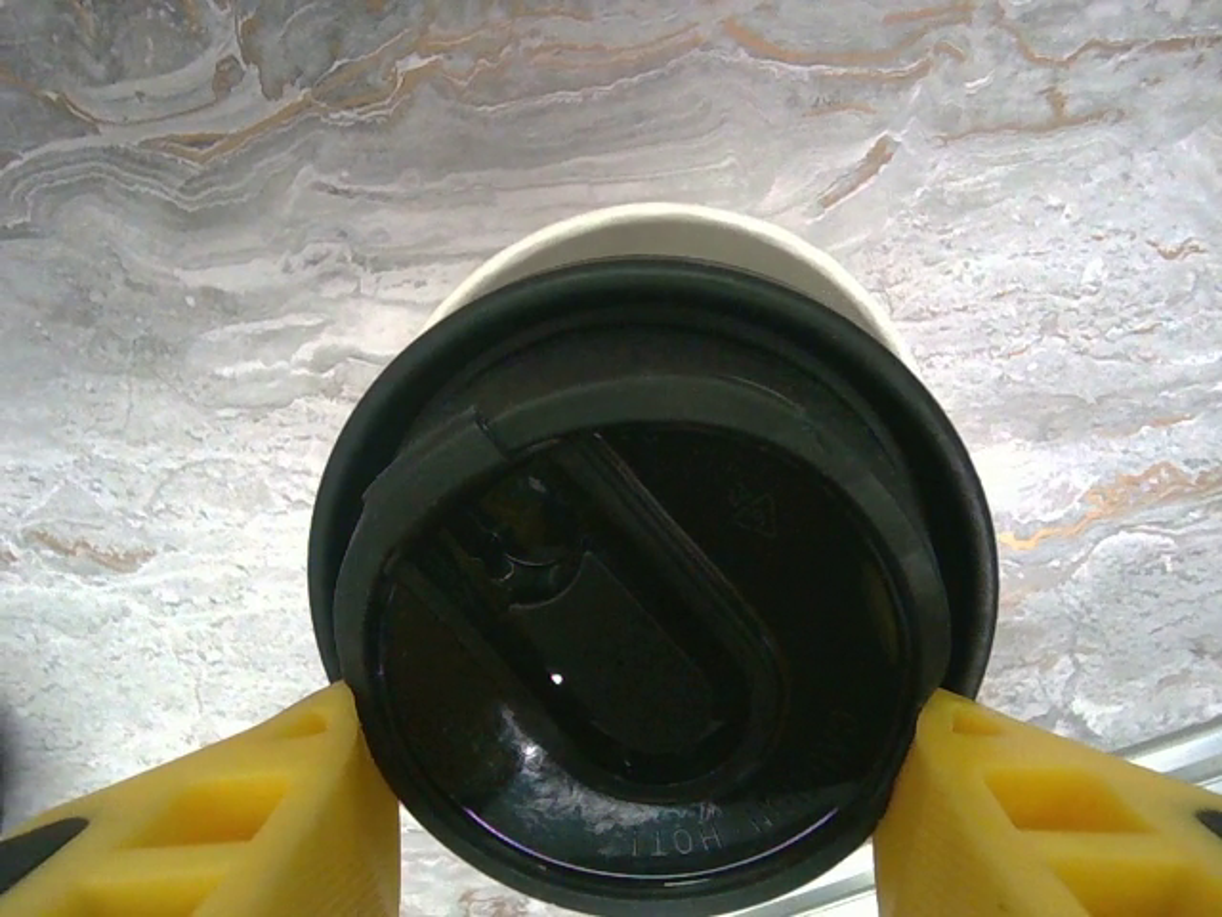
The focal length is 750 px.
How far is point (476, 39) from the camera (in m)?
0.18
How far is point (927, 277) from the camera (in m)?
0.20
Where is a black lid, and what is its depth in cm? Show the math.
Pixel: (646, 602)
Edge pixels: (451, 847), (832, 316)
Apparent size = √((832 − 451)² + (847 − 316)²) = 654 px
Physical size ≈ 7.8 cm
Distance = focal length × physical size ÷ apparent size = 750 × 7.8 ÷ 654 = 8.9 cm
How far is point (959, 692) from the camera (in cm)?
9.6
